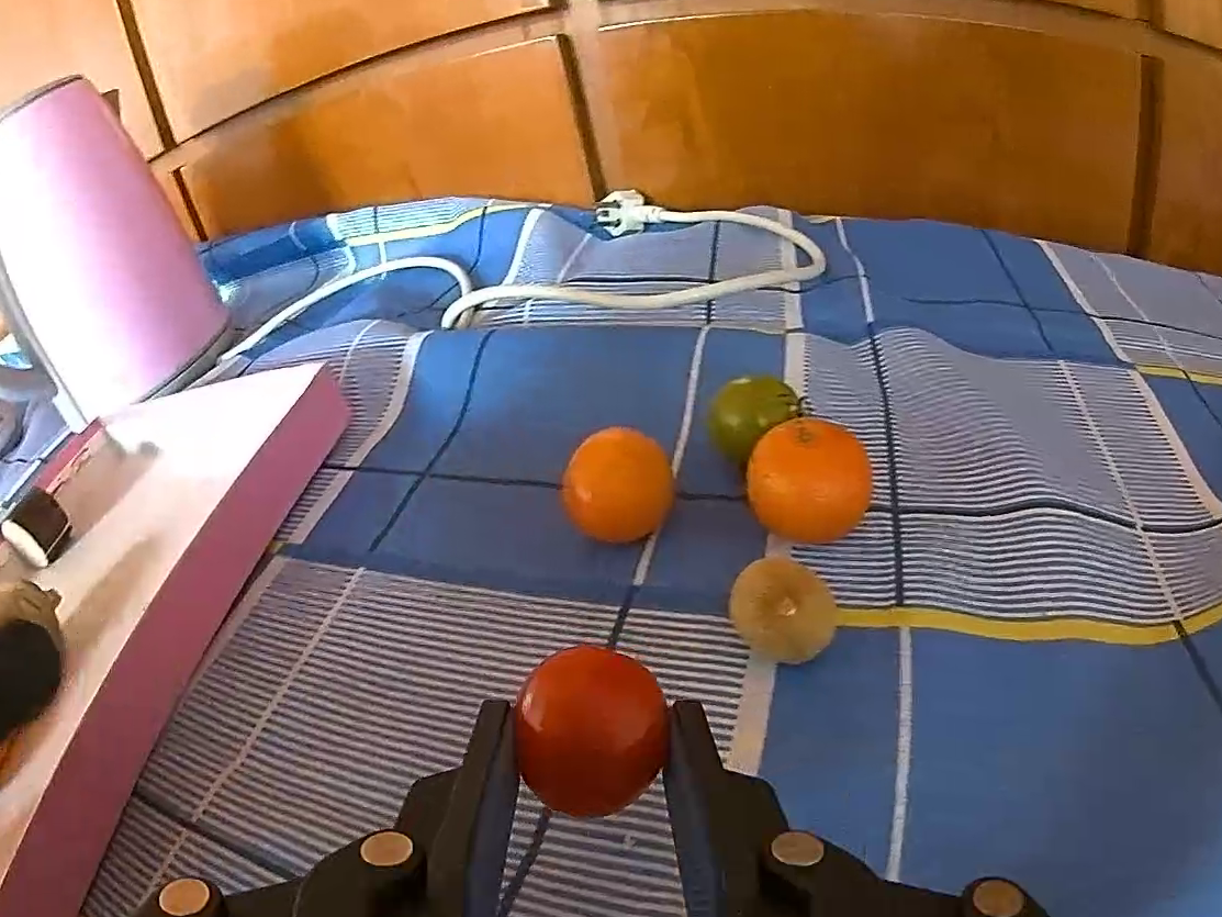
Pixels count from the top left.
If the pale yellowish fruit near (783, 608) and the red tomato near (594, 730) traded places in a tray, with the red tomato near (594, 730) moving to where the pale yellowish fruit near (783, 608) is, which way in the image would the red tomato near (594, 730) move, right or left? right
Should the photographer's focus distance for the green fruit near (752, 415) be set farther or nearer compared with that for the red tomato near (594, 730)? farther
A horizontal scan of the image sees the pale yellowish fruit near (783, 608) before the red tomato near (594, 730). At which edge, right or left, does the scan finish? left
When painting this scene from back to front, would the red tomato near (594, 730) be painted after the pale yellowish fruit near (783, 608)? yes
